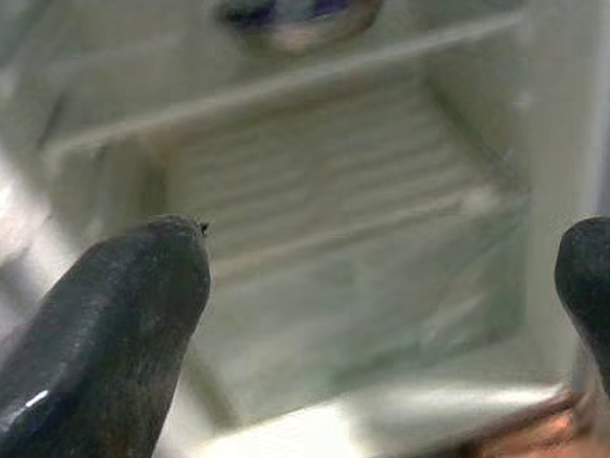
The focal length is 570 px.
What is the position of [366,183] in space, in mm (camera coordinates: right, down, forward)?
(60, -44, 553)

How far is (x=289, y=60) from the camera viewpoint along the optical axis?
43.2 cm

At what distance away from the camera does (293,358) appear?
60.5 centimetres

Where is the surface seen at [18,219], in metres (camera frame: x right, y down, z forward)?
(-0.174, -0.006, 0.362)

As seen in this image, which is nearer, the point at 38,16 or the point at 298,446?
the point at 38,16

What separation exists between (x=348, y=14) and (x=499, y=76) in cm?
16.6

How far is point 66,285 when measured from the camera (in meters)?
0.073

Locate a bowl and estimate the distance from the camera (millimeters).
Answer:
[309,0], 439 millimeters

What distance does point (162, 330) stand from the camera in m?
0.083

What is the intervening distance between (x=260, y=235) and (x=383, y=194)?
121 millimetres

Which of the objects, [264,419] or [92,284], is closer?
[92,284]

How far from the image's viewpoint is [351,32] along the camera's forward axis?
426 millimetres

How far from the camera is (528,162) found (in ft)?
1.633

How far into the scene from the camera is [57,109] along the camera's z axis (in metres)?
0.424

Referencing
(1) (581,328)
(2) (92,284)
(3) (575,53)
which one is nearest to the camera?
(2) (92,284)

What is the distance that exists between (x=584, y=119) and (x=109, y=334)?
0.401 metres

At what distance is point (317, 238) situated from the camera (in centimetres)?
51.6

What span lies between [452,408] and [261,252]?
0.943ft
